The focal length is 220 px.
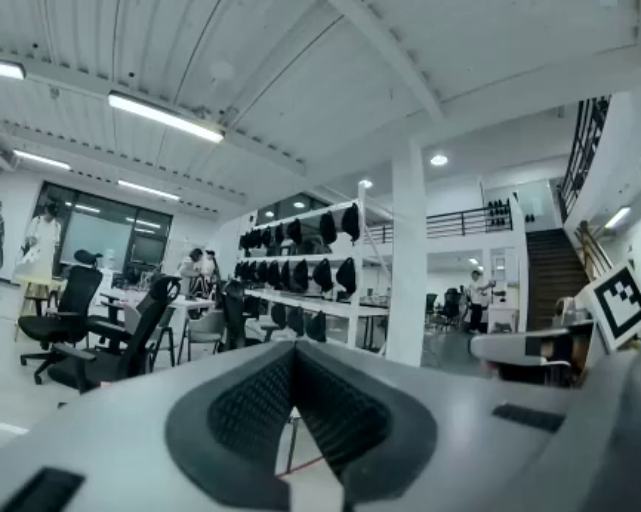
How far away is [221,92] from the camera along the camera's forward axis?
1700 mm

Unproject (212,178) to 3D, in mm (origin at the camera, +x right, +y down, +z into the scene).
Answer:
(-1941, -1403, 3577)

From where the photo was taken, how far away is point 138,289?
4099 mm

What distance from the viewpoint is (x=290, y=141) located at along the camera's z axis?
2532 millimetres

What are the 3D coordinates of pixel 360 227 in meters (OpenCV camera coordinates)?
(0.296, -0.210, 1.638)

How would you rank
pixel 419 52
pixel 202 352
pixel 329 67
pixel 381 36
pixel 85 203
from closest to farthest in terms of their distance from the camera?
pixel 381 36 < pixel 419 52 < pixel 329 67 < pixel 202 352 < pixel 85 203

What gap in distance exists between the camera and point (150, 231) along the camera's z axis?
13.231 ft

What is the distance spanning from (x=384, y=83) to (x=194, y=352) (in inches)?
155.55

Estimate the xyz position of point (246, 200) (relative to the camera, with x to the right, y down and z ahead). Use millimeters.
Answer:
(-1546, -1167, 4412)

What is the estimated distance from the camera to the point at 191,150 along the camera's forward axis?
8.786 ft

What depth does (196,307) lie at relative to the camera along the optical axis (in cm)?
256.7

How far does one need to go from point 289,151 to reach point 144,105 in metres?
1.83

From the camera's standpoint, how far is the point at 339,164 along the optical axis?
8.715ft

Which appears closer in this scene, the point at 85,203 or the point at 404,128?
the point at 404,128

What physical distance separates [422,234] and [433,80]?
1346mm

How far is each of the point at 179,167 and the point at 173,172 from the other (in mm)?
288

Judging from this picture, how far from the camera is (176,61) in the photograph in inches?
49.72

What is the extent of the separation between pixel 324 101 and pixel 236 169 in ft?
6.53

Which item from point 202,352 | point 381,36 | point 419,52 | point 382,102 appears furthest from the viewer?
point 202,352

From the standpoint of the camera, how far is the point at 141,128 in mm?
2066

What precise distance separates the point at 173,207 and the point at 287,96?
153.89 inches

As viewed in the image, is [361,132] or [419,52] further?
[361,132]

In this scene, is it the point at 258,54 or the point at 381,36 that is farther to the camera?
the point at 258,54
